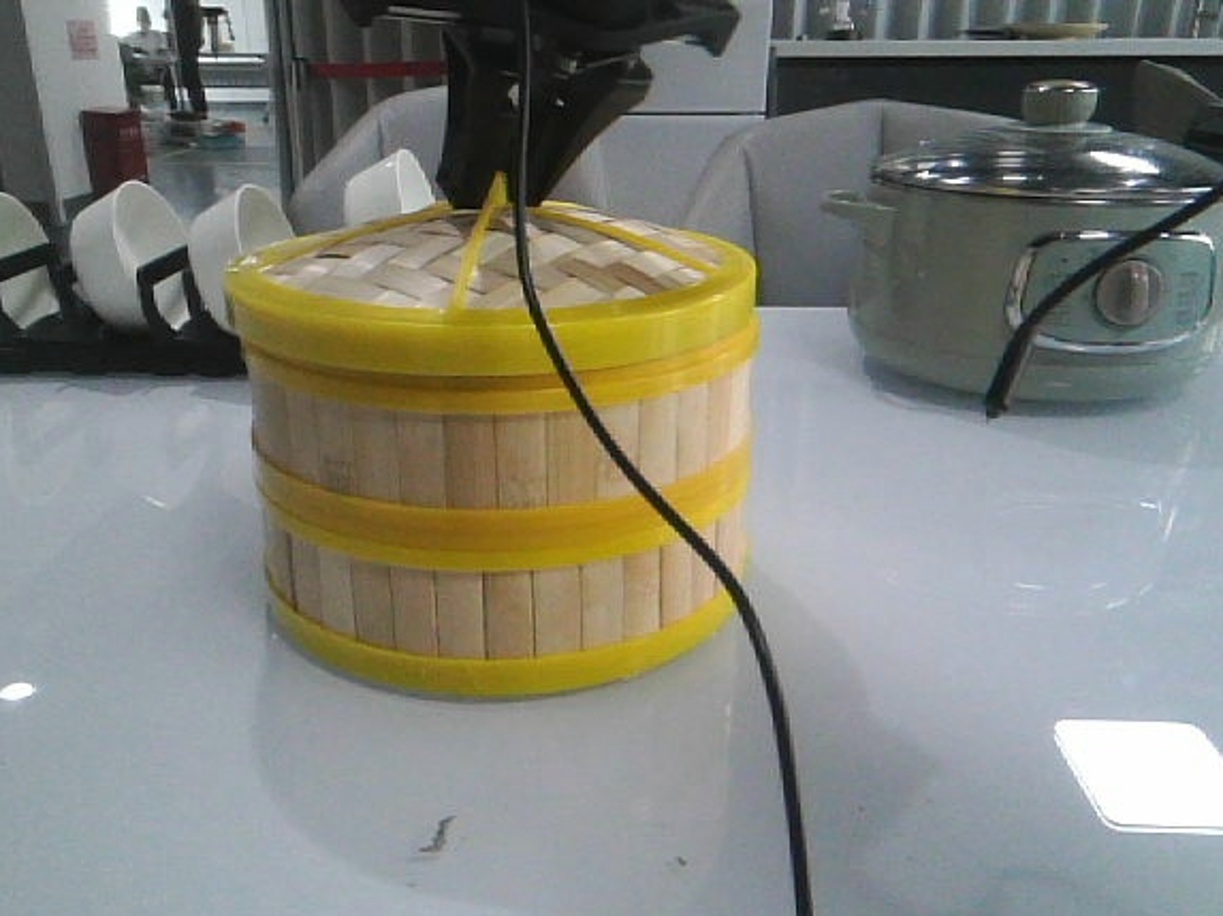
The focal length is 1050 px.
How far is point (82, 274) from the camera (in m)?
0.758
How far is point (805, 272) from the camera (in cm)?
108.3
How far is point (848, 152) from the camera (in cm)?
110.7
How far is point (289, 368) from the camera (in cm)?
38.3
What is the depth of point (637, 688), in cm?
41.1
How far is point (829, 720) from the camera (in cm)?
39.3
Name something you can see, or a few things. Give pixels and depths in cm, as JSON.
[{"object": "black bowl rack", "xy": [37, 327], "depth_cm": 84.5}, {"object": "glass pot lid", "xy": [1059, 148], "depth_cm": 69.9}]
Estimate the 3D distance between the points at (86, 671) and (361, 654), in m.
0.118
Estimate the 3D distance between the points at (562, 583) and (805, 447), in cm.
30.5
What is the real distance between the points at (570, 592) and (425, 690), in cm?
6.9
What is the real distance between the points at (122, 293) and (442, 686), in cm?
50.5
